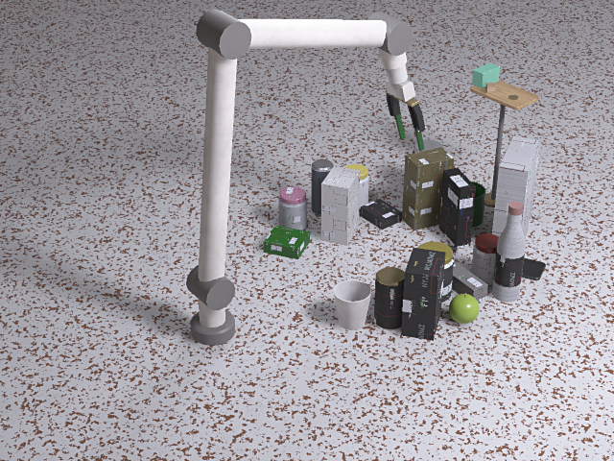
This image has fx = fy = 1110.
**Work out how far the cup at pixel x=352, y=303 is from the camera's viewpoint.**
7.5 feet

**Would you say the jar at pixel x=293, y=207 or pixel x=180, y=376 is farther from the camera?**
the jar at pixel x=293, y=207

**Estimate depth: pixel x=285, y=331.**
7.7 feet

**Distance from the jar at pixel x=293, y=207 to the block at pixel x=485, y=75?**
1.8 feet

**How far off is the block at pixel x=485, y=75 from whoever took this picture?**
8.6 feet

